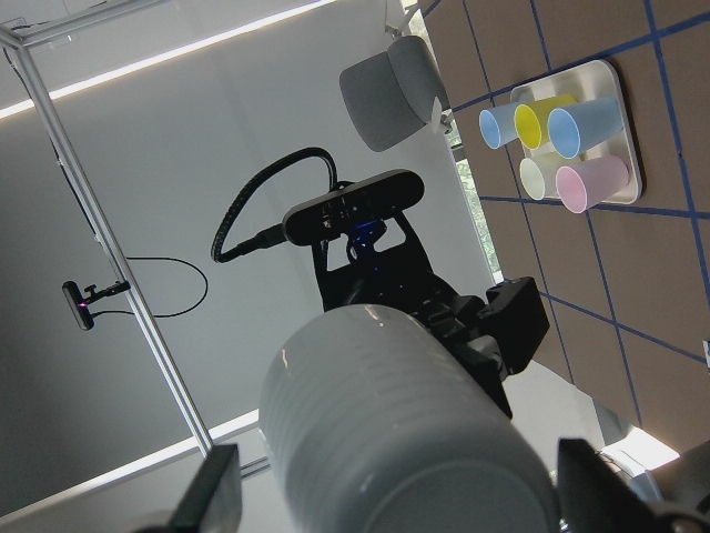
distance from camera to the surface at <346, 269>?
1.0 feet
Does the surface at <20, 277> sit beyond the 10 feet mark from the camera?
No
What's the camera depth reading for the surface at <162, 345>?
4.3 feet
